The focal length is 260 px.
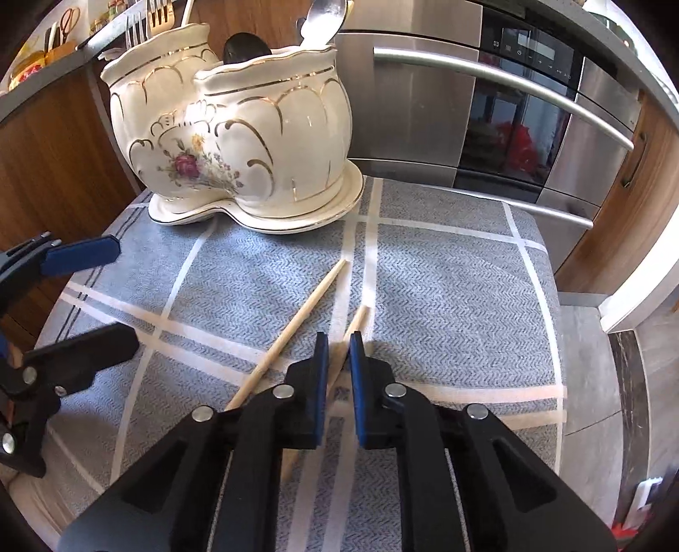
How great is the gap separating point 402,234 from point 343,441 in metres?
0.13

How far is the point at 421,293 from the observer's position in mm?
144

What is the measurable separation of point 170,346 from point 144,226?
144 millimetres

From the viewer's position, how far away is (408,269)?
15.4 centimetres

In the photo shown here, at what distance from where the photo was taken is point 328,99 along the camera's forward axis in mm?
109

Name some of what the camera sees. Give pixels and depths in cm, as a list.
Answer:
- cloth (446, 297): 14.0 cm

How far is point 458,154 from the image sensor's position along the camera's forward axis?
35.6 cm

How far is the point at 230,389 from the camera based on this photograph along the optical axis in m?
0.12

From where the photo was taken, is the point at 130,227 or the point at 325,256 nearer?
the point at 325,256

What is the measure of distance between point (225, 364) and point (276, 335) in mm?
32

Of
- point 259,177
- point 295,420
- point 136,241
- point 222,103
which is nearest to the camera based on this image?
point 295,420

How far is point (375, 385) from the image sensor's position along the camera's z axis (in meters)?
0.08

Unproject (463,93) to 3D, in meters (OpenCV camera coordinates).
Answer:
(0.181, -0.264, 0.271)

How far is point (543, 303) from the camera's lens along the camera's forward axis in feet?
0.43

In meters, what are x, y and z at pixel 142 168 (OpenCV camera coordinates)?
(-0.130, -0.074, 0.128)

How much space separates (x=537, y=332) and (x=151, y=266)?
272 mm

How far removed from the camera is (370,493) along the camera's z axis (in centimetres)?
8.4

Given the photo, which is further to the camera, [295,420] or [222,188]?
[222,188]
